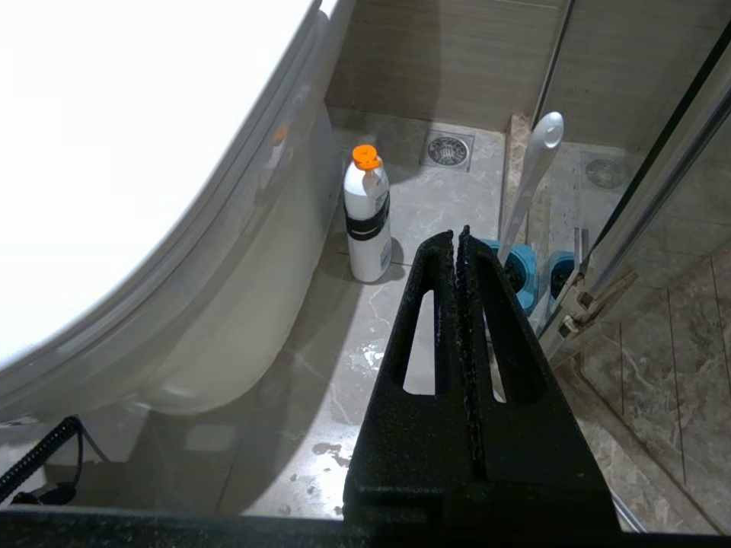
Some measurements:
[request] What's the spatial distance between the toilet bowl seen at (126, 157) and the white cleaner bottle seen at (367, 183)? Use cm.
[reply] They're about 29.5 centimetres apart.
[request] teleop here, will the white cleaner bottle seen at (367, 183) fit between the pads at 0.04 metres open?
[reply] nope
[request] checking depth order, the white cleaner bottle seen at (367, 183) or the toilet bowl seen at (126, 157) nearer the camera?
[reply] The toilet bowl, it seems.
